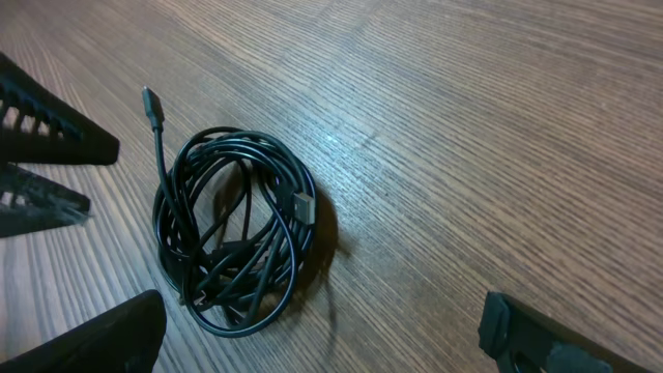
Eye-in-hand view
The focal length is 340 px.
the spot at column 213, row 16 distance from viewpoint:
301 mm
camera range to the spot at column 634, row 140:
145 mm
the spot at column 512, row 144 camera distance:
163 mm
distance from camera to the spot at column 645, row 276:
127 mm
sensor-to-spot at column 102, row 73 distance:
337 mm
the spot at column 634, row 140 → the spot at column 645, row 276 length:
58 mm
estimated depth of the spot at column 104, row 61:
344 mm
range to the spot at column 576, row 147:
152 mm
